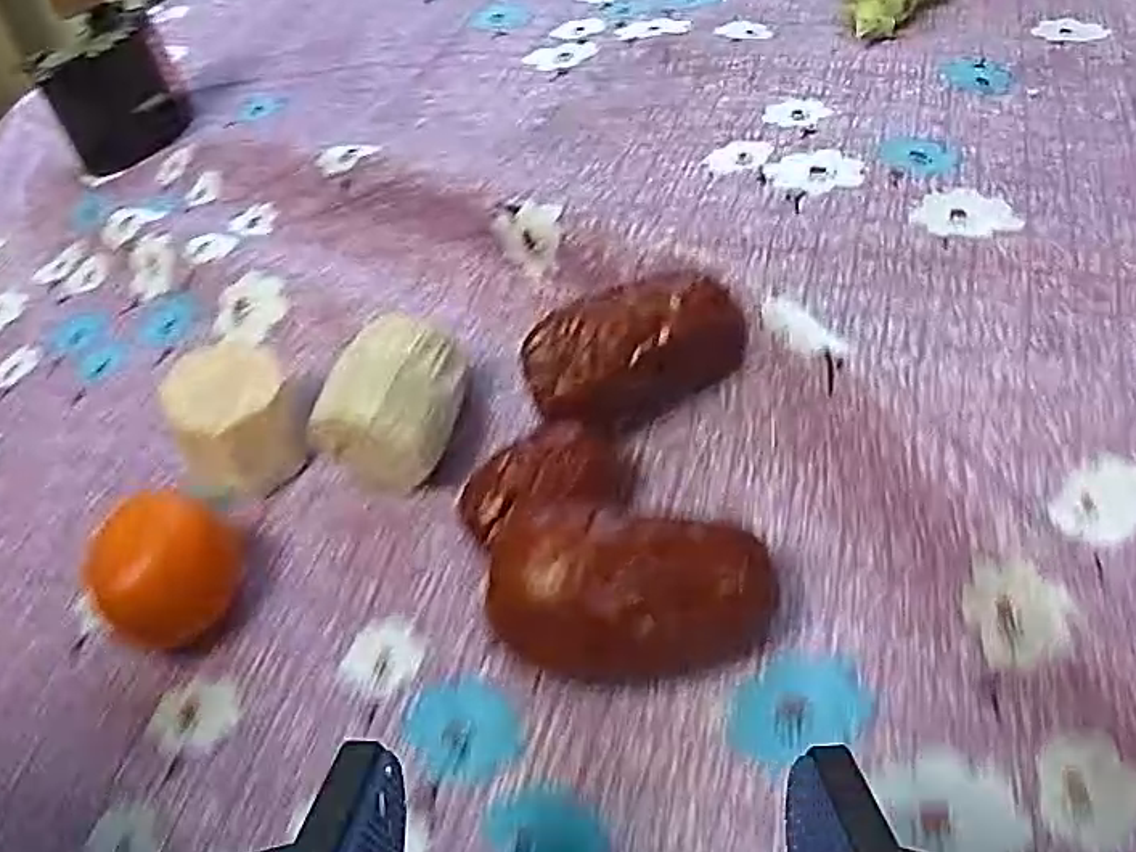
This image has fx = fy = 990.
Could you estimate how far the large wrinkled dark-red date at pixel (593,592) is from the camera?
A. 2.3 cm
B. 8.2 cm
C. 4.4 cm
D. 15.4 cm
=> D.
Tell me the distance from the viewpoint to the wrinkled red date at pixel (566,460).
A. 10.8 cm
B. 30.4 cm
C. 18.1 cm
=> C.
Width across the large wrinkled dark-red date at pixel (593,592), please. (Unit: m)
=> 0.026 m
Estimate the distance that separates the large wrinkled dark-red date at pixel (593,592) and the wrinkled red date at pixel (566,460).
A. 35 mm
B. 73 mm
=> A.
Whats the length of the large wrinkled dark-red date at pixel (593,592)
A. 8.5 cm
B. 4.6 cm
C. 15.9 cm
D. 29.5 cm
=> B.
